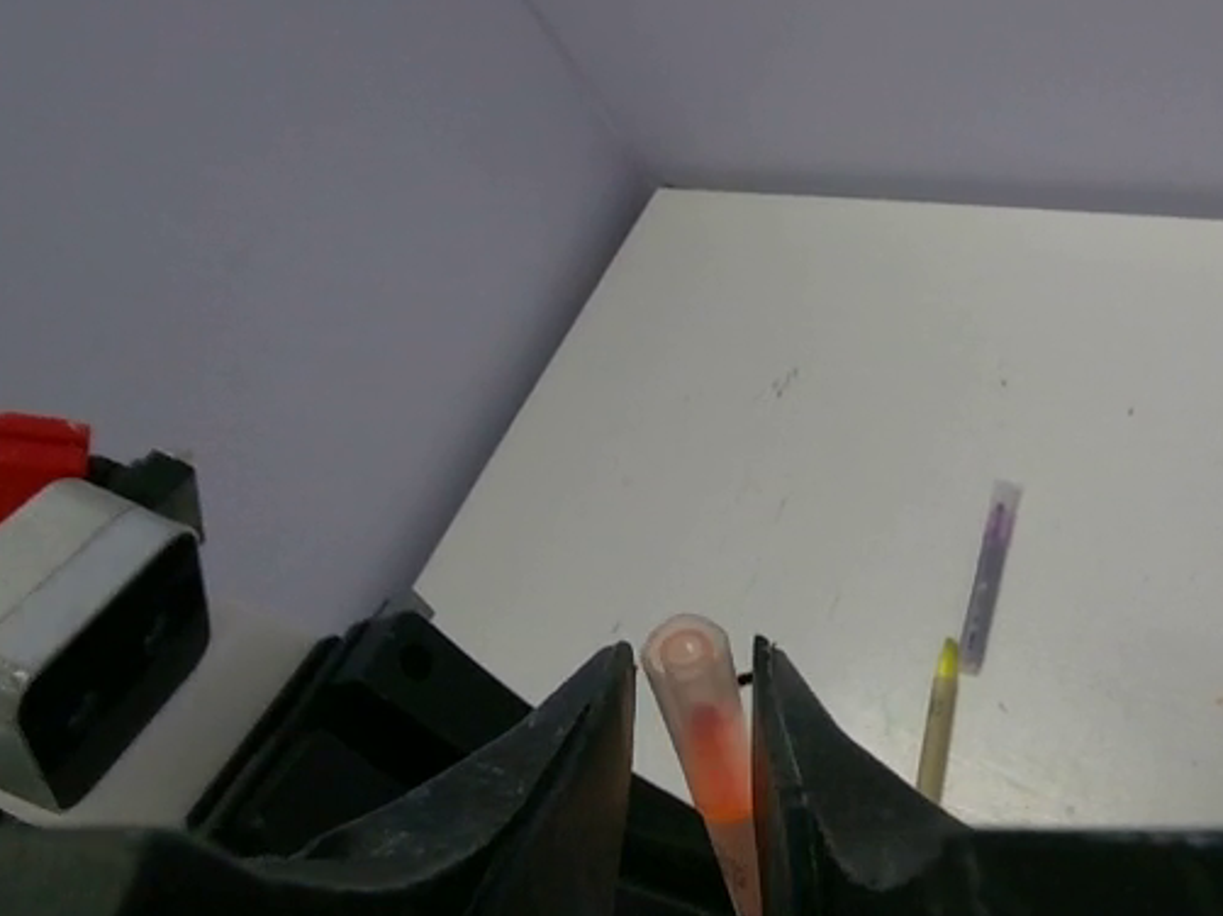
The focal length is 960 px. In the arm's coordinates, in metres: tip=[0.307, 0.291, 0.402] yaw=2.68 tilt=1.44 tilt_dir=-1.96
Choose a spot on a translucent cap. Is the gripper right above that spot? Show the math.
Translucent cap: pixel (700, 702)
Spot straight below the gripper: (689, 668)
Gap right in the picture ≈ 0.001 m
Gap up in the picture ≈ -0.005 m
Picture right, in the arm's axes = (cos(yaw), sin(yaw)) = (cos(2.68), sin(2.68)) = (-0.895, 0.445)
Picture up, in the arm's axes = (-sin(yaw), cos(yaw)) = (-0.445, -0.895)
Move = gap right · picture right + gap up · picture up = 0.001 · (-0.895, 0.445) + (-0.005) · (-0.445, -0.895) = (0.001, 0.005) m
Target = tip + move = (0.307, 0.291) + (0.001, 0.005) = (0.308, 0.296) m
Length of the move = √(0.001² + 0.005²) = 0.005 m
Lined up (within 0.02 m)? 0.005 < 0.02, so yes
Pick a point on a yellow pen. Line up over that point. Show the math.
Yellow pen: pixel (939, 690)
Spot straight below the gripper: (689, 668)
Gap right in the picture ≈ -0.067 m, ignoring height (the point only appears right of the landing spot because of the viewpoint)
Gap up in the picture ≈ 0.153 m, ignoring height (the point only appears below the landing spot because of the viewpoint)
Picture right, in the arm's axes = (cos(yaw), sin(yaw)) = (cos(2.68), sin(2.68)) = (-0.895, 0.445)
Picture up, in the arm's axes = (-sin(yaw), cos(yaw)) = (-0.445, -0.895)
Move = gap right · picture right + gap up · picture up = -0.067 · (-0.895, 0.445) + 0.153 · (-0.445, -0.895) = (-0.008, -0.167) m
Target = tip + move = (0.307, 0.291) + (-0.008, -0.167) = (0.299, 0.124) m
Length of the move = √((-0.008)² + (-0.167)²) = 0.167 m
Lined up to begin with (within 0.02 m)? 0.167 ≥ 0.02, so no
